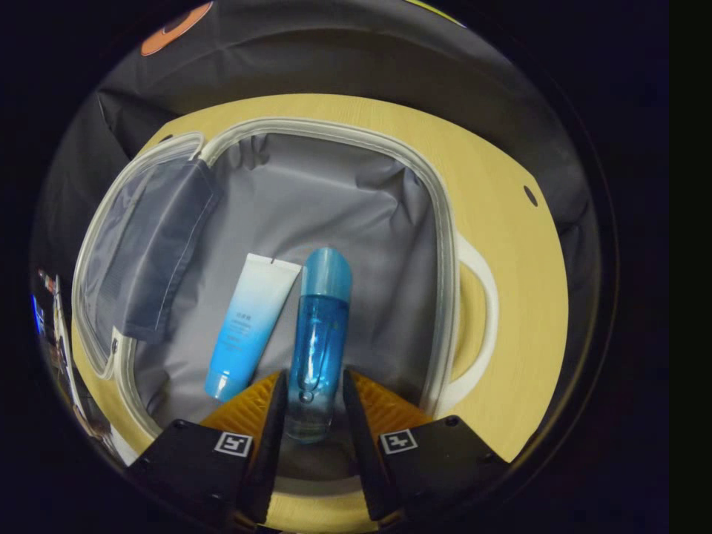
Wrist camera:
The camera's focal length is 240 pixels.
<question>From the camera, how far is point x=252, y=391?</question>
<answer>approximately 10.6 cm</answer>
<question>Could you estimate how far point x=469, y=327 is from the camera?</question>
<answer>approximately 23.5 cm</answer>
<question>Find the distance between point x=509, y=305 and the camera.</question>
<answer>approximately 25.3 cm</answer>
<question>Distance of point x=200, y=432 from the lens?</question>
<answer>approximately 5.4 cm</answer>
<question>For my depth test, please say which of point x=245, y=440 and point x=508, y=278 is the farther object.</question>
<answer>point x=508, y=278</answer>
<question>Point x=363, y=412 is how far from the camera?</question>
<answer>approximately 9.1 cm</answer>
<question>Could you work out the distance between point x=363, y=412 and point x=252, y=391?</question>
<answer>approximately 6.1 cm</answer>
